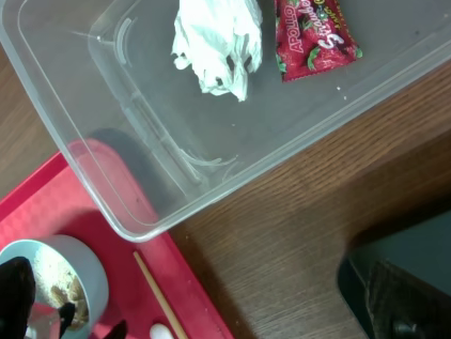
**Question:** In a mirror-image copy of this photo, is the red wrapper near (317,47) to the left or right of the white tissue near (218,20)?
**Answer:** left

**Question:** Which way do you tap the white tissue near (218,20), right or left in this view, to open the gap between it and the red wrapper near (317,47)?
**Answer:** left

